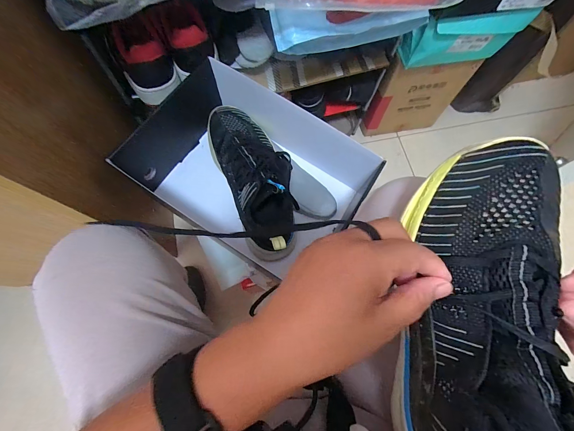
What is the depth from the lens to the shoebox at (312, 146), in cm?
47.7
